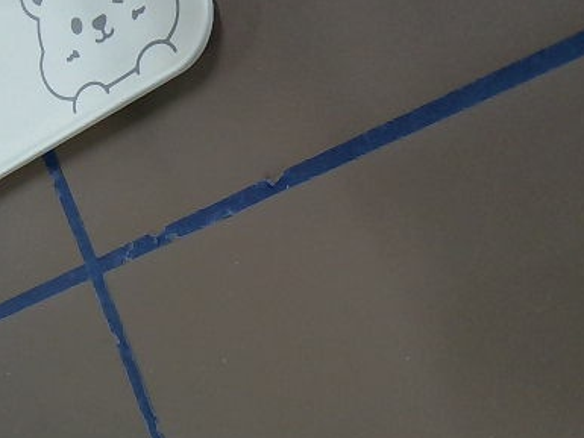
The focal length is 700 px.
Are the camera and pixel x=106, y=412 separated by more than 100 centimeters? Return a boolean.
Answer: false
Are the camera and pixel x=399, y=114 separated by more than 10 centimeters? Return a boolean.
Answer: true
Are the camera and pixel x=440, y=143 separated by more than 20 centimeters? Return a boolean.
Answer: true
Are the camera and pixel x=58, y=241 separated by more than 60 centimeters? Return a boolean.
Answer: false
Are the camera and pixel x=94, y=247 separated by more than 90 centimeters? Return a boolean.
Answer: false
